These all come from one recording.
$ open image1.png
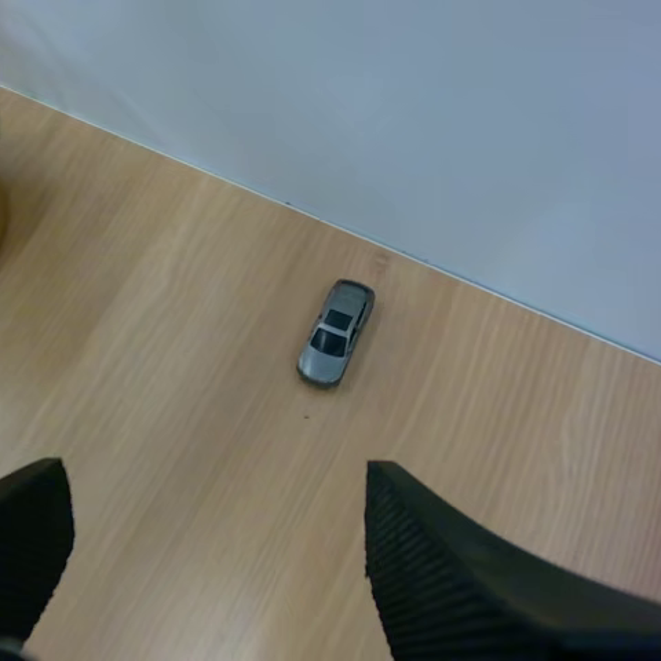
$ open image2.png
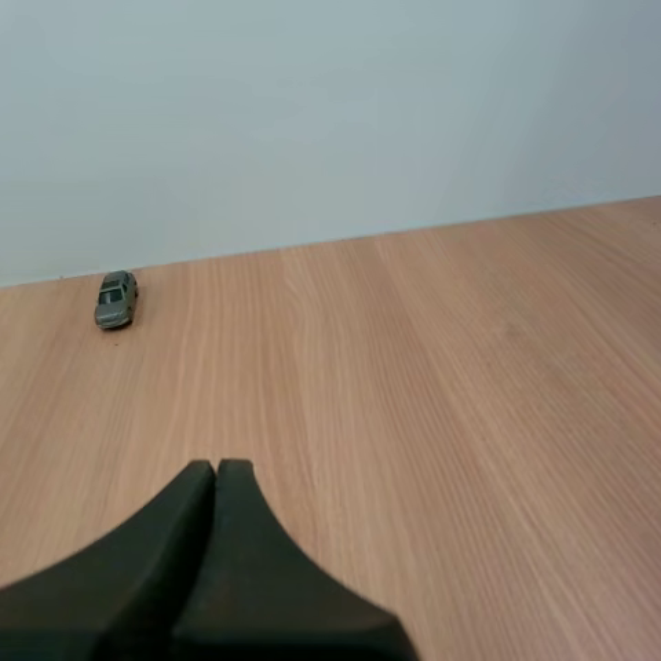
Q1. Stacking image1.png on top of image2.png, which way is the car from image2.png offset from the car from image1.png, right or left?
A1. left

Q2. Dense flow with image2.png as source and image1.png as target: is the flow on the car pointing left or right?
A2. right

